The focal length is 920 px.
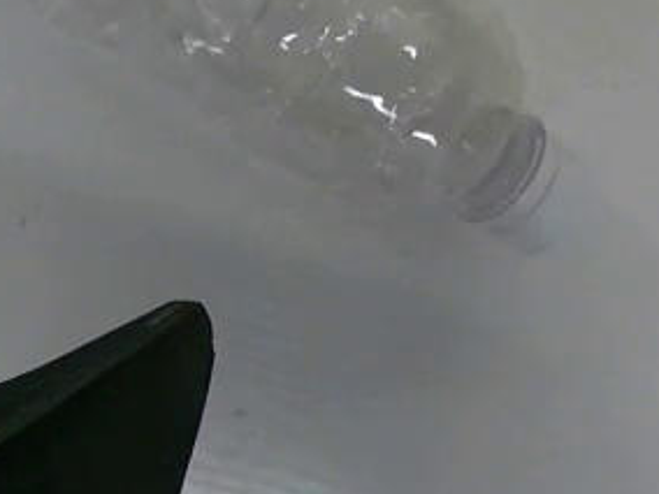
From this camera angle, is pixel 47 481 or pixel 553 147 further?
pixel 553 147

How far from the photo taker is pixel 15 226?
23.7cm

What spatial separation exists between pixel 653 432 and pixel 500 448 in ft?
0.207

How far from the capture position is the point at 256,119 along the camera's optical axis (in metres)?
0.246

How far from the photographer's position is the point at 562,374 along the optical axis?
11.72 inches

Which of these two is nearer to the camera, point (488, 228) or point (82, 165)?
point (82, 165)

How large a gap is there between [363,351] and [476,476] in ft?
0.209

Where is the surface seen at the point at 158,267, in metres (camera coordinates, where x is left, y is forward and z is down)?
(0.043, 0.250, 0.005)

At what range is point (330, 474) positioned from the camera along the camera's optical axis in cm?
28.1

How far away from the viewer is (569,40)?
26.6 cm

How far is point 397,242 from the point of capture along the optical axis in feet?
0.877

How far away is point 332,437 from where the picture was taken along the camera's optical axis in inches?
10.94

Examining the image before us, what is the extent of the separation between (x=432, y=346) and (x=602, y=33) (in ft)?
0.359

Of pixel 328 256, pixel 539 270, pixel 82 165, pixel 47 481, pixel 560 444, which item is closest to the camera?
pixel 47 481

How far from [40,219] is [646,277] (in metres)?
0.187

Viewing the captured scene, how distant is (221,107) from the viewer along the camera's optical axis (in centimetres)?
24.3

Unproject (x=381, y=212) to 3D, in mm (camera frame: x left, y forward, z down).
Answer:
(-16, 263, -10)

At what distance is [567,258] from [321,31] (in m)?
0.107

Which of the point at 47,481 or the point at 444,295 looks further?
the point at 444,295

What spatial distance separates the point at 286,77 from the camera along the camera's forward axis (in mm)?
245

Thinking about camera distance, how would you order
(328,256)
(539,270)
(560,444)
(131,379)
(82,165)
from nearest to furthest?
1. (131,379)
2. (82,165)
3. (328,256)
4. (539,270)
5. (560,444)

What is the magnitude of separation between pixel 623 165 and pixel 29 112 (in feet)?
0.567

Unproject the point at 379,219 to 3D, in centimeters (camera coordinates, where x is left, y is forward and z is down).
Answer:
(-1.5, 26.4, -0.8)
